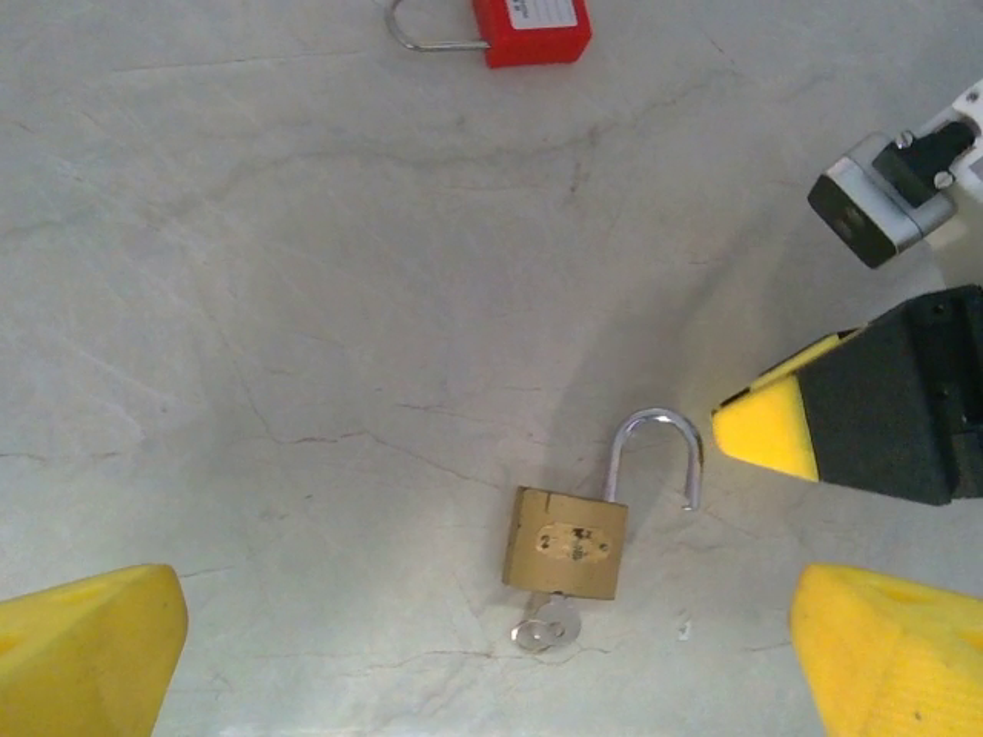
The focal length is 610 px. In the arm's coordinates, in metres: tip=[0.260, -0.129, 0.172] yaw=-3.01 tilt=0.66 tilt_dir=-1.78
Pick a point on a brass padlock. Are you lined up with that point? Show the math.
Brass padlock: pixel (567, 542)
Spot straight below the gripper: (386, 519)
Gap right in the picture ≈ 0.069 m
Gap up in the picture ≈ -0.009 m
Picture right, in the arm's axes = (cos(yaw), sin(yaw)) = (cos(-3.01), sin(-3.01)) = (-0.991, -0.131)
Picture up, in the arm's axes = (-sin(yaw), cos(yaw)) = (0.131, -0.991)
Move = gap right · picture right + gap up · picture up = 0.069 · (-0.991, -0.131) + (-0.009) · (0.131, -0.991) = (-0.070, 0.000) m
Target = tip + move = (0.260, -0.129) + (-0.070, 0.000) = (0.190, -0.129) m
Distance to move = √((-0.070)² + 0.000²) = 0.070 m
Lined up (within 0.02 m)? 0.070 ≥ 0.02, so no
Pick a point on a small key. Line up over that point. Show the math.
Small key: pixel (544, 628)
Spot straight below the gripper: (386, 519)
Gap right in the picture ≈ 0.066 m
Gap up in the picture ≈ -0.046 m
Picture right, in the arm's axes = (cos(yaw), sin(yaw)) = (cos(-3.01), sin(-3.01)) = (-0.991, -0.131)
Picture up, in the arm's axes = (-sin(yaw), cos(yaw)) = (0.131, -0.991)
Move = gap right · picture right + gap up · picture up = 0.066 · (-0.991, -0.131) + (-0.046) · (0.131, -0.991) = (-0.071, 0.037) m
Target = tip + move = (0.260, -0.129) + (-0.071, 0.037) = (0.189, -0.092) m
Distance to move = √((-0.071)² + 0.037²) = 0.080 m
Lined up before moving (within 0.02 m)? 0.080 ≥ 0.02, so no
